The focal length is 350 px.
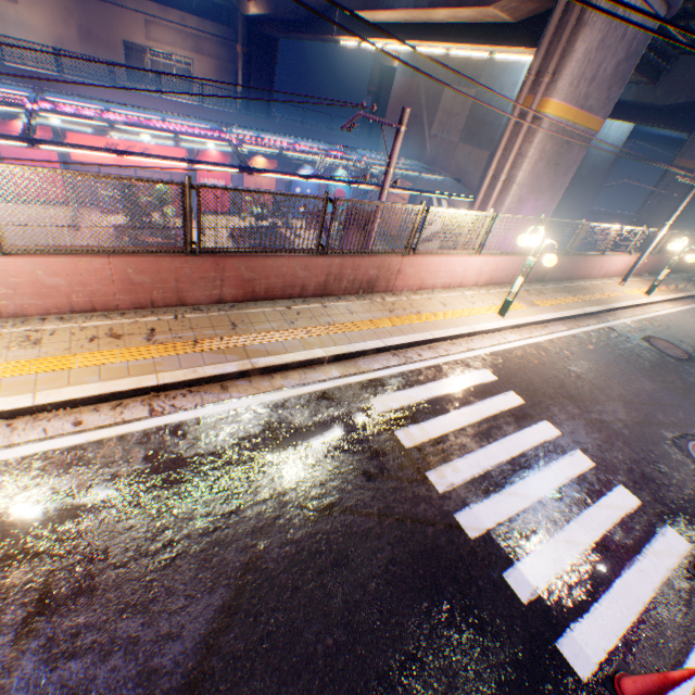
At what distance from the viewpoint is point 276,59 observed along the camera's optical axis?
31391 mm

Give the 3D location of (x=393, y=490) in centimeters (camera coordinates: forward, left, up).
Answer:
(470, -62, -193)

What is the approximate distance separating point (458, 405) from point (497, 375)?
1.72m

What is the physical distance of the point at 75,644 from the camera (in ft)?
9.42

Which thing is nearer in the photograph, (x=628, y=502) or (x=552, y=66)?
(x=628, y=502)

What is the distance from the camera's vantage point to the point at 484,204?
41.1 ft

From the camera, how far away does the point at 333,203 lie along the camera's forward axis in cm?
677

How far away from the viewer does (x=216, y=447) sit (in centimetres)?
461

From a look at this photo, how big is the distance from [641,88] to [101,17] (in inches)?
1740

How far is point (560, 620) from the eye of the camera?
386cm

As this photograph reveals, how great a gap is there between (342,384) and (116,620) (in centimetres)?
407

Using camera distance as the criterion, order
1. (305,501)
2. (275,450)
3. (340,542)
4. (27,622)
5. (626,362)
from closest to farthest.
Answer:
(27,622), (340,542), (305,501), (275,450), (626,362)

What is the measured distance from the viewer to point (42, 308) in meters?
5.45

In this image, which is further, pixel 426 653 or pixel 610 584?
pixel 610 584

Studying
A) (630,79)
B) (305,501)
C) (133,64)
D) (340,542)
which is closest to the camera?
(340,542)

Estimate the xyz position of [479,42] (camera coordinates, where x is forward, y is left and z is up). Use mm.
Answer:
(12711, -4826, 11142)

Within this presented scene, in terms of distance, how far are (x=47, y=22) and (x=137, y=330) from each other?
147ft

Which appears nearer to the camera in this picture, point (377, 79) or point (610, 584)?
point (610, 584)

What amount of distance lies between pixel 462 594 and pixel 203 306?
6081 mm

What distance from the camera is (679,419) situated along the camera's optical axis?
25.5 ft

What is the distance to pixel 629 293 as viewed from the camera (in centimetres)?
1434

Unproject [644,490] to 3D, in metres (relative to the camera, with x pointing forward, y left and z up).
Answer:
(5.77, -4.93, -2.37)

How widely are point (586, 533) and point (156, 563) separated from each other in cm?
543
